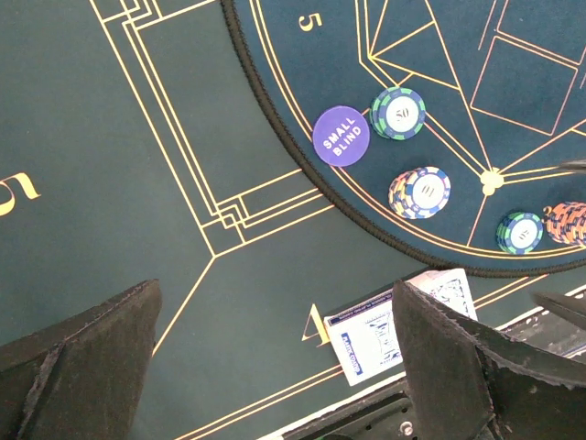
> Distance from the jaw tips to the poker chip at [397, 110] along the approach axis in cm?
19.3
> Distance from the jaw tips to the purple small-blind disc along the approach axis in cm?
18.3
> Is the pointing axis of your fingers within 3 centimetres of the purple small-blind disc?
no
> In this wrist-cam shot, is the poker chip at [397, 110] right of the fingers?
yes
